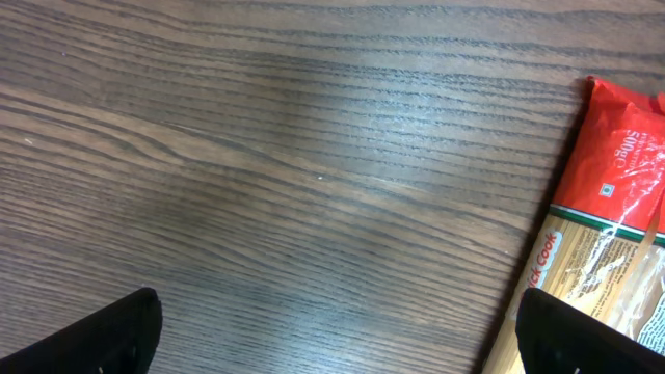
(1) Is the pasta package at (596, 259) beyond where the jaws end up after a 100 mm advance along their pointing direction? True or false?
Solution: False
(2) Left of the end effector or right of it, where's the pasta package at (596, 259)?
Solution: That's right.
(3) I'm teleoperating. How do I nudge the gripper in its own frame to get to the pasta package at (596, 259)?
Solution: You'd move 130 mm right, 31 mm down and 62 mm forward.
